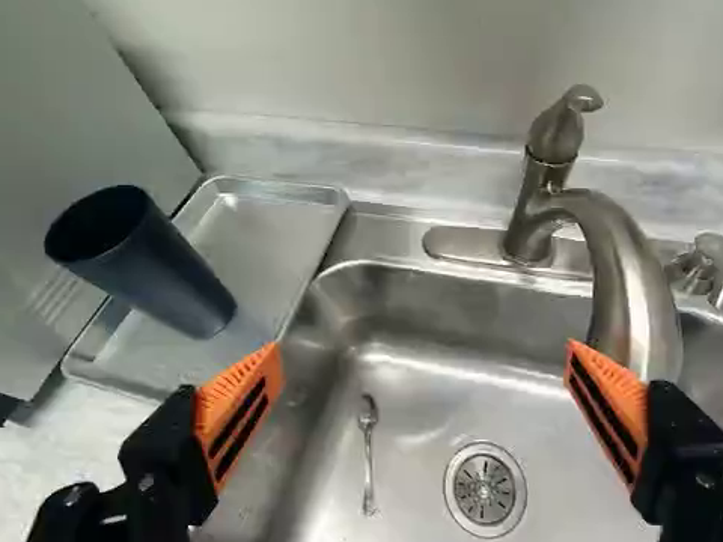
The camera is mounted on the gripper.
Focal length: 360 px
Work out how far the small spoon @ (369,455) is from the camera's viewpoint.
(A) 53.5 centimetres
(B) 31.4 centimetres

(A) 53.5 centimetres

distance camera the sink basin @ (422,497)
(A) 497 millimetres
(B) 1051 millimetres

(A) 497 millimetres

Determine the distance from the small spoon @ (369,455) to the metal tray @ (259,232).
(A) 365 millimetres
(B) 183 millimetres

(A) 365 millimetres

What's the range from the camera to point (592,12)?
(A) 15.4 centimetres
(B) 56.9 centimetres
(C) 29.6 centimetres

(C) 29.6 centimetres

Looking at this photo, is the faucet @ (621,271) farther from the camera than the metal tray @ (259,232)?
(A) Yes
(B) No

(B) No

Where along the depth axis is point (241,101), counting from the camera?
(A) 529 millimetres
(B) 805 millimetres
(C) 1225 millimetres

(A) 529 millimetres

